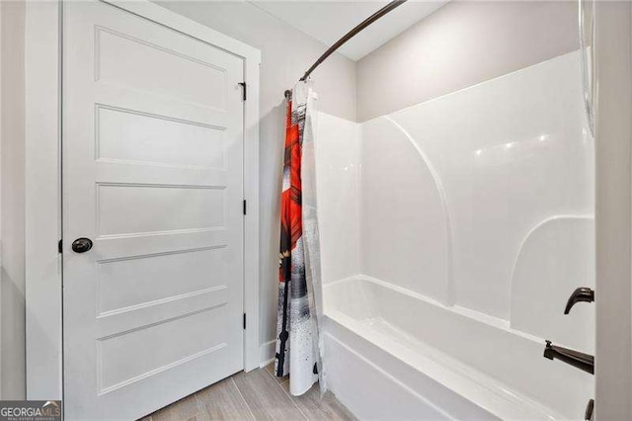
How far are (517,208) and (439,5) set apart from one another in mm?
1465

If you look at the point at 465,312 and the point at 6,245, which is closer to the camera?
the point at 6,245

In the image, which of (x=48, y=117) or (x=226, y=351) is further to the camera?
(x=226, y=351)

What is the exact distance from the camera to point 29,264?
41.6 inches

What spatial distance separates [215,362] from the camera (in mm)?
1592

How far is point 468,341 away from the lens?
1519 mm

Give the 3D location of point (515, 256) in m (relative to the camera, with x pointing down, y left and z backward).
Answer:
(0.26, -1.12, -1.39)

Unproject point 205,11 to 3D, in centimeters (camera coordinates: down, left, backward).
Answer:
(-122, 68, -153)

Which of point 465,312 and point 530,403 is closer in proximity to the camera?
point 530,403

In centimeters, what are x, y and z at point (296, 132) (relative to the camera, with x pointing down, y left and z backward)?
(-49, 12, -159)

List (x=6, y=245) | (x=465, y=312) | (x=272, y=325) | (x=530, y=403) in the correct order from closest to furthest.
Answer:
(x=6, y=245)
(x=530, y=403)
(x=465, y=312)
(x=272, y=325)

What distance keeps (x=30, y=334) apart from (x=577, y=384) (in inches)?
95.3

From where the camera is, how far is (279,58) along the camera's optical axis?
1854mm

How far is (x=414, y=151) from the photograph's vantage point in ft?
6.07

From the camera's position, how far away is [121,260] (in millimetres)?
1280

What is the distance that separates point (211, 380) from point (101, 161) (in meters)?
1.42

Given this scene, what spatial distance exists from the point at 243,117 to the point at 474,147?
1.50 m

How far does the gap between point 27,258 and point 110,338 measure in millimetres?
520

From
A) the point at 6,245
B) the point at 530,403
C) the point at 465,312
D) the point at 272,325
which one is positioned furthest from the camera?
the point at 272,325

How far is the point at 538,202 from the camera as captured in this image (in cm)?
131

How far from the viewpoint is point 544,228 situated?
4.24 ft

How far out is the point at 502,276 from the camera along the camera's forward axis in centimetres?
145

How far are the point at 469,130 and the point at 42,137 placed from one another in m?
2.22
